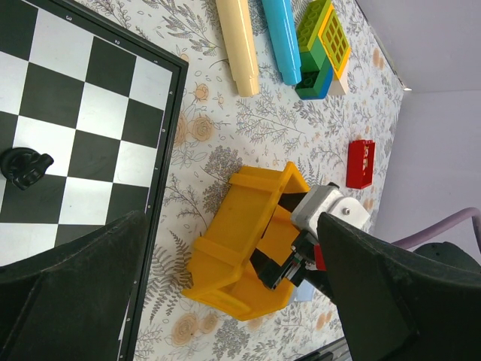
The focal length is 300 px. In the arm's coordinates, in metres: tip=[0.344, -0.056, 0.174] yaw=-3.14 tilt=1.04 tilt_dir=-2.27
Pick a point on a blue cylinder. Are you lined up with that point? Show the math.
Blue cylinder: at (284, 37)
Going straight down, the gripper lands at: (109, 186)
Offset right in the picture ≈ 0.226 m
Offset up in the picture ≈ 0.167 m
Picture right, in the arm's axes = (cos(yaw), sin(yaw)) = (cos(-3.14), sin(-3.14)) = (-1.000, -0.002)
Picture up, in the arm's axes = (-sin(yaw), cos(yaw)) = (0.002, -1.000)
Move = offset right · picture right + offset up · picture up = 0.226 · (-1.000, -0.002) + 0.167 · (0.002, -1.000) = (-0.226, -0.167) m
New position = tip + move = (0.344, -0.056) + (-0.226, -0.167) = (0.118, -0.223) m
Length of the move = √((-0.226)² + (-0.167)²) = 0.281 m
Lined up (within 0.02 m)? 0.281 ≥ 0.02, so no
